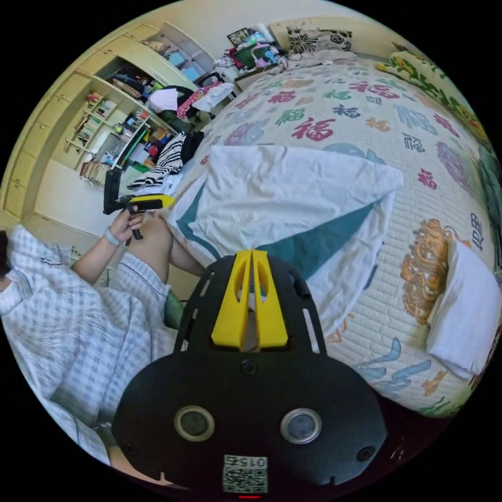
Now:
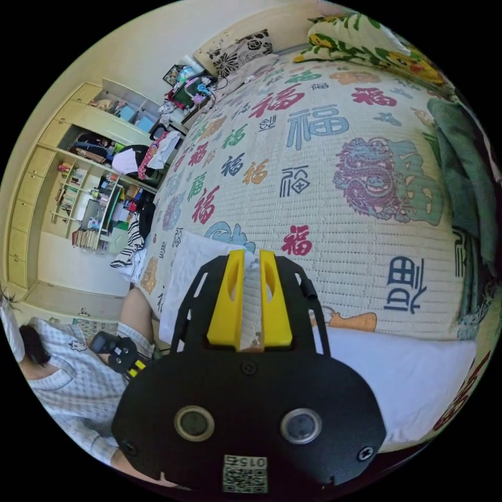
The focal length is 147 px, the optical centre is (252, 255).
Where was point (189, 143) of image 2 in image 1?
[257, 91]
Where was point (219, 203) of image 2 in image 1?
[340, 131]
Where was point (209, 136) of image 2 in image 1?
[294, 88]
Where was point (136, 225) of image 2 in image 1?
[178, 145]
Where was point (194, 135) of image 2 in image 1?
[264, 86]
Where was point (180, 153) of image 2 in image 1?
[242, 98]
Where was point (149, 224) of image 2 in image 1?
[193, 149]
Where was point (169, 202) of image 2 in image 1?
[236, 127]
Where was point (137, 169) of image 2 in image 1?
[177, 108]
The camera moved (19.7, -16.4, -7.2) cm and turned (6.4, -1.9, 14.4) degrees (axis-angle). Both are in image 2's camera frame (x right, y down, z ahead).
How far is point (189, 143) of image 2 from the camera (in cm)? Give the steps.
In image 1: (257, 91)
Lens distortion: too large to triangulate
Estimated depth ≈ 66.6 cm
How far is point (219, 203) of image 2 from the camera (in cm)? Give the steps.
In image 1: (340, 131)
Lens distortion: too large to triangulate
Estimated depth ≈ 30.8 cm
